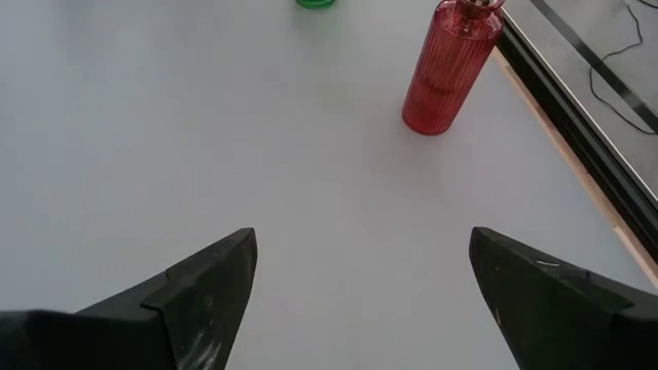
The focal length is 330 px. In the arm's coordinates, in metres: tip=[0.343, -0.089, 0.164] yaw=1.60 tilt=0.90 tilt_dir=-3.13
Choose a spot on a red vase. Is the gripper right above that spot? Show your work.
Red vase: pixel (445, 70)
Where the gripper would land: (341, 322)
Error right in the picture ≈ 0.078 m
Error up in the picture ≈ 0.172 m
Picture right, in the arm's axes = (cos(yaw), sin(yaw)) = (cos(1.60), sin(1.60)) = (-0.029, 1.000)
Picture up, in the arm's axes = (-sin(yaw), cos(yaw)) = (-1.000, -0.029)
Move = error right × picture right + error up × picture up = 0.078 × (-0.029, 1.000) + 0.172 × (-1.000, -0.029) = (-0.174, 0.073) m
Target = tip + move = (0.343, -0.089) + (-0.174, 0.073) = (0.169, -0.016) m
Length of the move = √((-0.174)² + 0.073²) = 0.189 m
Lined up (within 0.02 m)? 0.189 ≥ 0.02, so no
